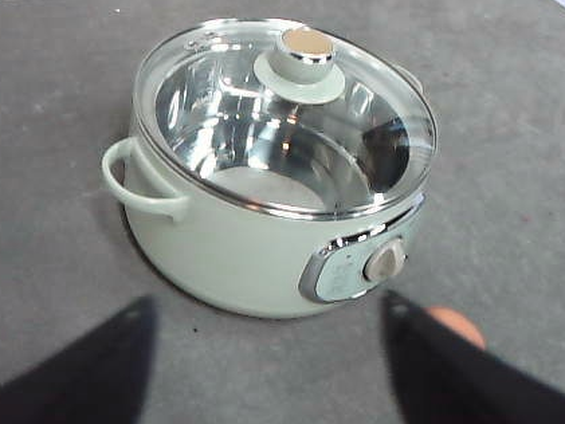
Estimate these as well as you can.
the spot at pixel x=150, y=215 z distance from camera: 444 mm.
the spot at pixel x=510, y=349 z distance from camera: 531 mm.
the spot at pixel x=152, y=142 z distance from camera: 416 mm.
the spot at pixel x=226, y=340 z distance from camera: 479 mm.
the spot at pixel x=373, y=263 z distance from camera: 440 mm.
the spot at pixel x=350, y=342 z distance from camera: 501 mm.
